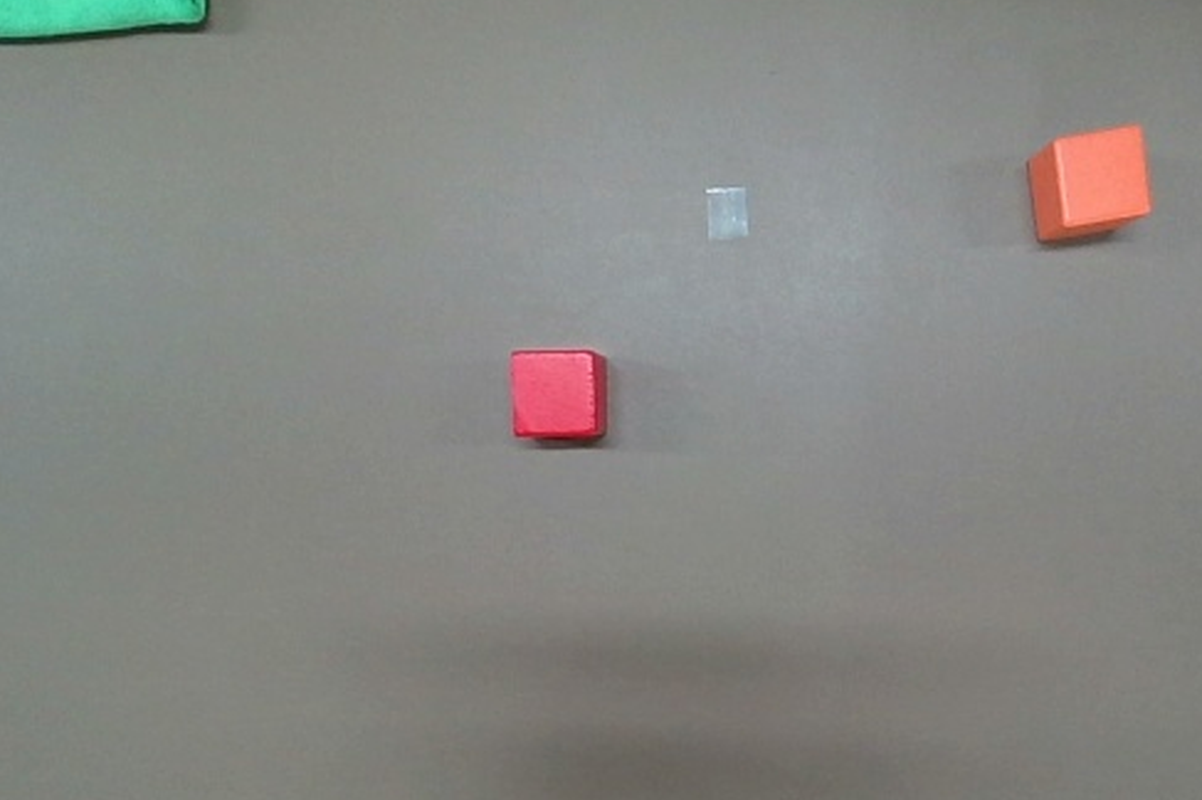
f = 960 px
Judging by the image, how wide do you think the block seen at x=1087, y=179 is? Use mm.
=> My estimate is 60 mm.
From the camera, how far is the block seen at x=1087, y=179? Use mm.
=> That's 530 mm.
